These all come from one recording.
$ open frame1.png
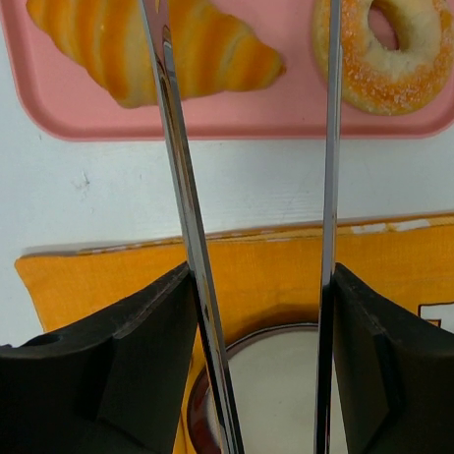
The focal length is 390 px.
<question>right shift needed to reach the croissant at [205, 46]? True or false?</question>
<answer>False</answer>
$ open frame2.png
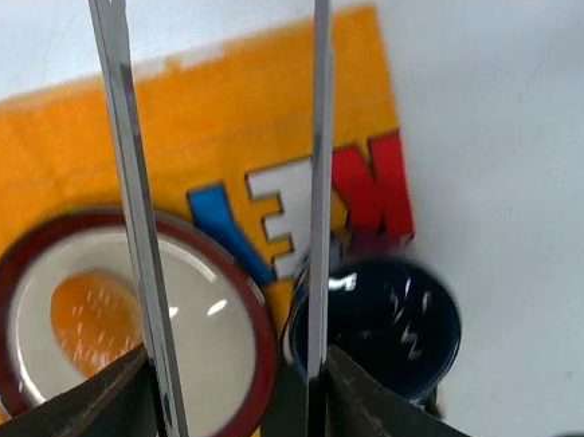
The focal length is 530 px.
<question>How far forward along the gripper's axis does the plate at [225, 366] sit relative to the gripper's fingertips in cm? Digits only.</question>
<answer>11.1</answer>
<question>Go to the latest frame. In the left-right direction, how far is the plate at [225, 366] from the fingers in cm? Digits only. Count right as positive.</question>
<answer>-2.0</answer>
